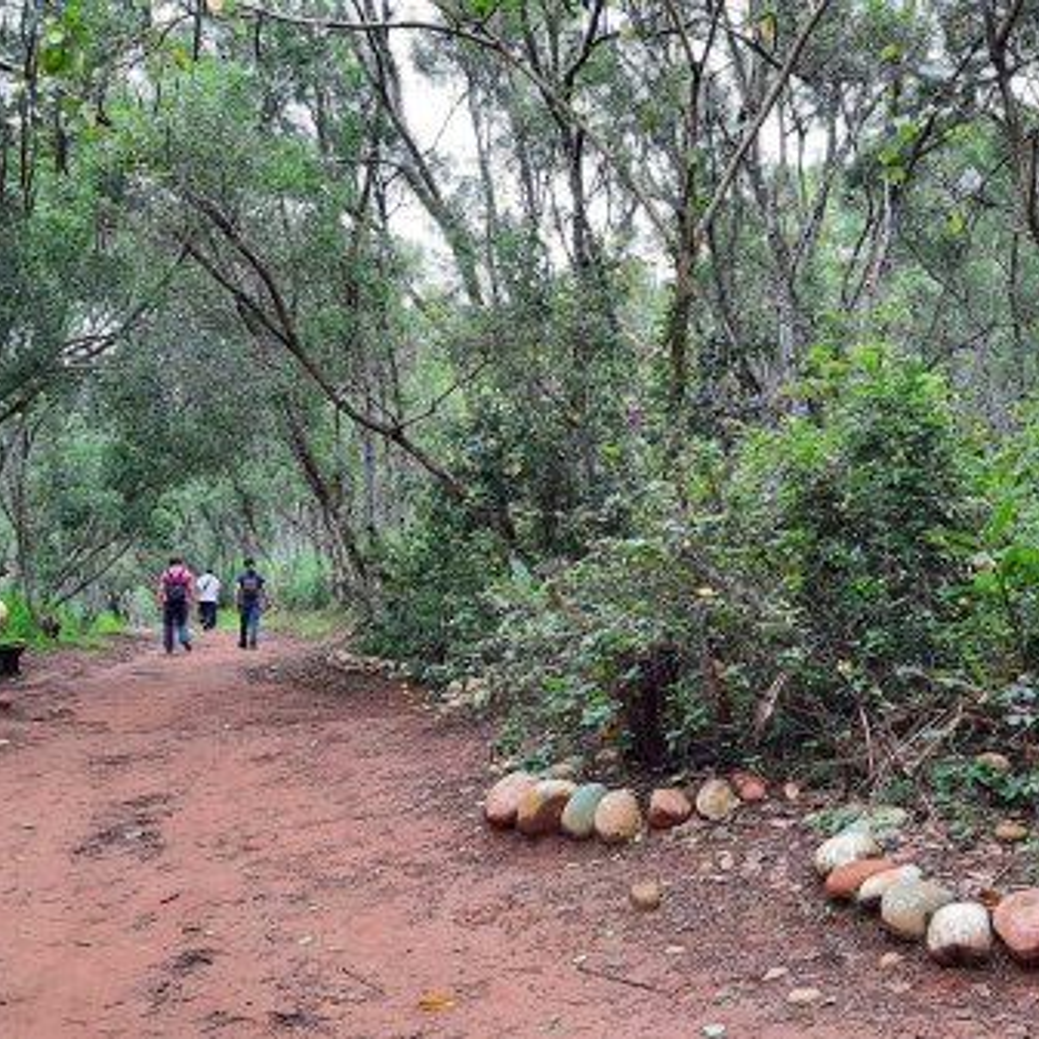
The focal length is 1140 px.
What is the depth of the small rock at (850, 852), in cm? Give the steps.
Edge pixels: (812, 862), (874, 837)
Actual size ≈ 27.1 cm
Size in the image = sqrt((874 - 812)^2 + (862 - 837)^2) = 67 px
Distance = focal length * actual size / size in the image = 1140 * 27.1 / 67 = 461.1 cm
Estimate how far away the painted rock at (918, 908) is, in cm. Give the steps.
Edge pixels: (934, 879), (892, 935)
Actual size ≈ 25.3 cm
Size in the image = sqrt((934 - 892)^2 + (935 - 879)^2) = 70 px
Distance = focal length * actual size / size in the image = 1140 * 25.3 / 70 = 412.0 cm
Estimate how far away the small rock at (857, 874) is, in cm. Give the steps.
Edge pixels: (831, 900), (885, 858)
Actual size ≈ 26.6 cm
Size in the image = sqrt((885 - 831)^2 + (900 - 858)^2) = 68 px
Distance = focal length * actual size / size in the image = 1140 * 26.6 / 68 = 445.9 cm
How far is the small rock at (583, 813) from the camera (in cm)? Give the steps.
Edge pixels: (591, 781), (572, 838)
Actual size ≈ 29.4 cm
Size in the image = sqrt((591 - 572)^2 + (838 - 781)^2) = 60 px
Distance = focal length * actual size / size in the image = 1140 * 29.4 / 60 = 558.6 cm
